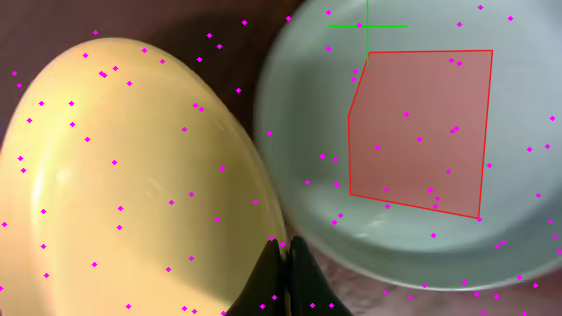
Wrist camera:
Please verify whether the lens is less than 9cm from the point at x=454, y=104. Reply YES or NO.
NO
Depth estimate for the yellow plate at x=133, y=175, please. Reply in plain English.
It's about 12.9cm away.
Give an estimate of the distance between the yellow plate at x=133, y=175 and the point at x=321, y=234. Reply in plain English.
approx 11.3cm
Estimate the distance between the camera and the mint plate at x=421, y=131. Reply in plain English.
About 16.6cm from the camera.
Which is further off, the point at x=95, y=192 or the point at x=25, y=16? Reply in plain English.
The point at x=25, y=16, it's more distant.
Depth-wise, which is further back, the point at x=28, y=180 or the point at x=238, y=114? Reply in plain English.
The point at x=238, y=114 is further away.
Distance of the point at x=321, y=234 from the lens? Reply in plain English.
Estimated at 17.8cm.
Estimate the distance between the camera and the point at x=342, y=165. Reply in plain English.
Estimated at 17.9cm.
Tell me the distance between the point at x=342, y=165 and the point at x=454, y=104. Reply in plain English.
Straight line: 7.3cm.
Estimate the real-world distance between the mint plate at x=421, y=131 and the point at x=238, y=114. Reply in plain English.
My estimate is 11.9cm.
